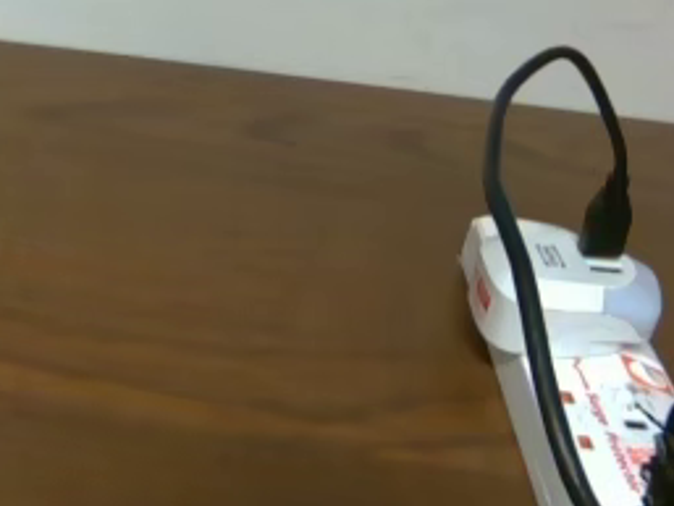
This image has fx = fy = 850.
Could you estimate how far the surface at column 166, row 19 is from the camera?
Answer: approximately 58.2 cm
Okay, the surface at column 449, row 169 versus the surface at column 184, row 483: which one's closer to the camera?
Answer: the surface at column 184, row 483
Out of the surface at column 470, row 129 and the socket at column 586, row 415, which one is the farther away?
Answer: the surface at column 470, row 129
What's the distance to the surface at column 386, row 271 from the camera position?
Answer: approximately 41.5 cm
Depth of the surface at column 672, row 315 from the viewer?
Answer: approximately 42.2 cm
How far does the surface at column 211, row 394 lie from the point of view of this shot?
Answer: approximately 33.3 cm
